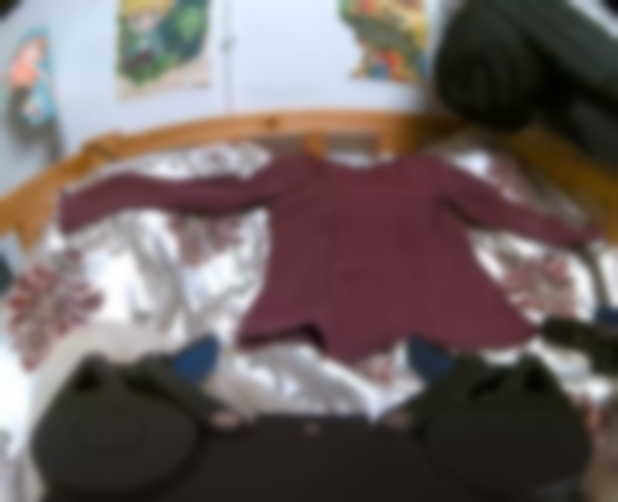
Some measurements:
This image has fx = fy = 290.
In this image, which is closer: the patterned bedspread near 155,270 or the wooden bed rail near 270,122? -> The patterned bedspread sits closer.
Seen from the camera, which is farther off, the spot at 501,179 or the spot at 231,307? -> The more distant is the spot at 501,179.
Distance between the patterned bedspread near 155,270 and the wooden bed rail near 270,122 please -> Around 17.8 inches, point to point.
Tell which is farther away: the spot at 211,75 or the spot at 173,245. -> Probably the spot at 211,75.
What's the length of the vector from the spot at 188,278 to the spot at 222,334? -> My estimate is 4.0 inches.
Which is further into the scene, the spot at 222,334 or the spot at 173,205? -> That's the spot at 173,205.
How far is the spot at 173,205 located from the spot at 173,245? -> Close to 3.1 inches.
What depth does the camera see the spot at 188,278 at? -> Roughly 14.3 inches from the viewpoint.
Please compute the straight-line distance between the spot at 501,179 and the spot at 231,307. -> roughly 22.9 inches
